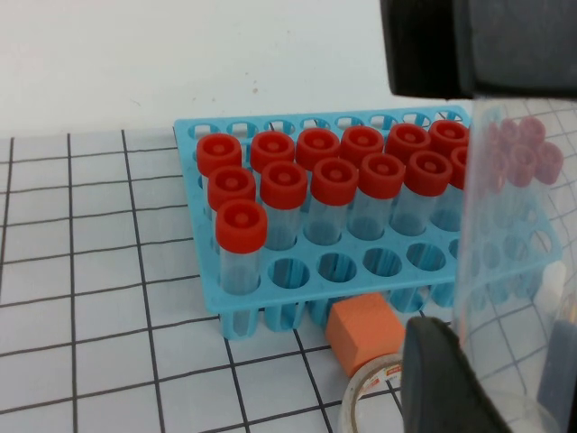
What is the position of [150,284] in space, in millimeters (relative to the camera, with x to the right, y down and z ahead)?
(-100, 44, 392)

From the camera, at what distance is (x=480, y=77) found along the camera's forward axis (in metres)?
0.065

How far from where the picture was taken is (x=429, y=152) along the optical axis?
1.201 ft

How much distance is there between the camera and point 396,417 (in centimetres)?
33.7

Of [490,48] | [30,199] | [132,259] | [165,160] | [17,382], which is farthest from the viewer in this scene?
[165,160]

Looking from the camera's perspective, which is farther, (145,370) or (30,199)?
(30,199)

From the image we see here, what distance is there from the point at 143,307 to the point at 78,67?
0.230 metres

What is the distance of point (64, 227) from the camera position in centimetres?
42.5

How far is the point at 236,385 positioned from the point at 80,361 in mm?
98

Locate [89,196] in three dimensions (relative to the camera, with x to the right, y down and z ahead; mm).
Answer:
(-164, -22, 454)

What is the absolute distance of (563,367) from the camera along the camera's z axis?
0.110 meters

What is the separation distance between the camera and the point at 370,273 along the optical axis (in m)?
0.355

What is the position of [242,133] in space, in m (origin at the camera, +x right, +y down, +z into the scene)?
(-0.042, -0.080, 0.492)

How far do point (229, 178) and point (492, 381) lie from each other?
226 mm

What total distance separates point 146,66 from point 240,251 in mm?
268

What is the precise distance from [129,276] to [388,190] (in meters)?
0.194

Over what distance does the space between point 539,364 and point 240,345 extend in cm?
26.1

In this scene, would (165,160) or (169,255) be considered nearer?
(169,255)

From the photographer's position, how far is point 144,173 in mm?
482

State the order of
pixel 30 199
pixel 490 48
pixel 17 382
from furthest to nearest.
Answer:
pixel 30 199, pixel 17 382, pixel 490 48

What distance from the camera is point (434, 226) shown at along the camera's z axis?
1.295ft

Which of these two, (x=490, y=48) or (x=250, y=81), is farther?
(x=250, y=81)

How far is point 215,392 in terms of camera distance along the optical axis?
33.7 centimetres
